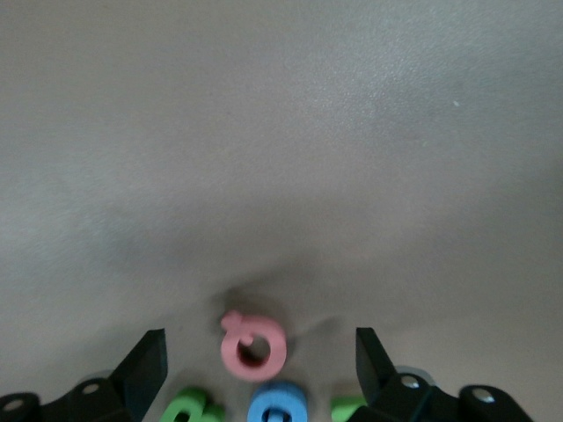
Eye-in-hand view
Input: Relative to the camera, is the point at (19, 408) farther off than the point at (296, 282)?
Output: no
Input: The pink letter at (252, 343) is how far from the point at (35, 235)?
Output: roughly 4.9 inches
Input: Could you figure out which of the point at (324, 98) and the point at (116, 387) is farther away?
Output: the point at (324, 98)
Input: How far into the scene is the pink letter at (252, 343), counting from the camera?
Output: roughly 6.9 inches
Input: what depth is the point at (35, 235) at
Output: roughly 6.8 inches
Input: Distance of the point at (386, 332) from the lens?
Output: roughly 6.8 inches
Input: Find the distance between the point at (256, 165) and the camera.
Output: roughly 6.4 inches
